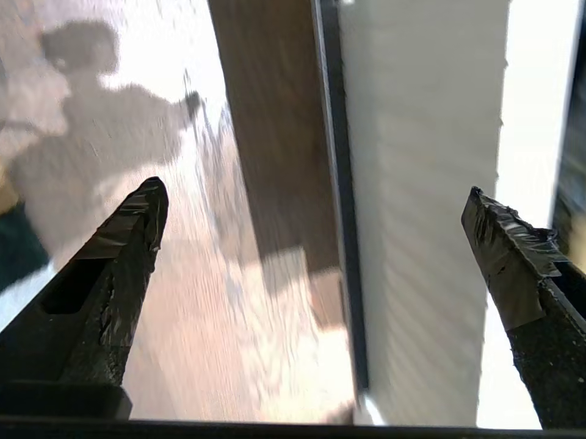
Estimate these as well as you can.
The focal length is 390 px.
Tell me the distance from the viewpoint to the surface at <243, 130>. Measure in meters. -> 0.533
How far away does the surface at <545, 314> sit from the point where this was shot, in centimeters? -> 9.2
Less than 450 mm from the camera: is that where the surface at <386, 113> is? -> yep
